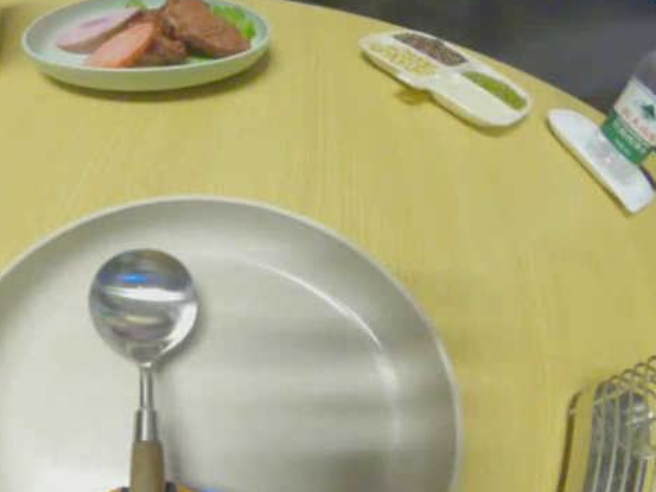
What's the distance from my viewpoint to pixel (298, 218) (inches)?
8.5 in
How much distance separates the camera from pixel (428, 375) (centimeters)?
19.1 cm
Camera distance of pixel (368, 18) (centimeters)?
55.6 cm
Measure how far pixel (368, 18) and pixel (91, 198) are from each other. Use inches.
19.9 in
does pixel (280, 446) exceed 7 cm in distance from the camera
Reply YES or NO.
YES
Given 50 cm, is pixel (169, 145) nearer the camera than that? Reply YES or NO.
YES
